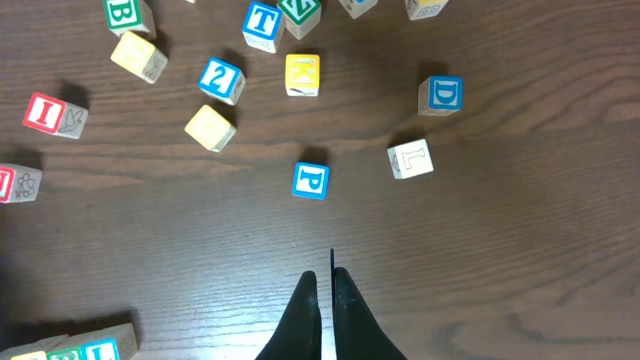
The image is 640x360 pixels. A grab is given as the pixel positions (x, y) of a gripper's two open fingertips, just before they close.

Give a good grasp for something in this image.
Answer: [[276, 79], [328, 80]]

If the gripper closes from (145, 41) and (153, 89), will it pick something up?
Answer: No

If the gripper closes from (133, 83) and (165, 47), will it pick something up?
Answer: Yes

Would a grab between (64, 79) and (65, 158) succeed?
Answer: Yes

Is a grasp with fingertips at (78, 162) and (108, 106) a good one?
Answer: No

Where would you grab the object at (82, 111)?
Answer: [[54, 148], [75, 89]]

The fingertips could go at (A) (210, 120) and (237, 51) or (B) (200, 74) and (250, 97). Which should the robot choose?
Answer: B

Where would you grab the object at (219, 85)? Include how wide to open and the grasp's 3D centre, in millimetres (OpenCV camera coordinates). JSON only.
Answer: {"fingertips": [[191, 68], [260, 103]], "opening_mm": 74, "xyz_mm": [-88, -89, 312]}

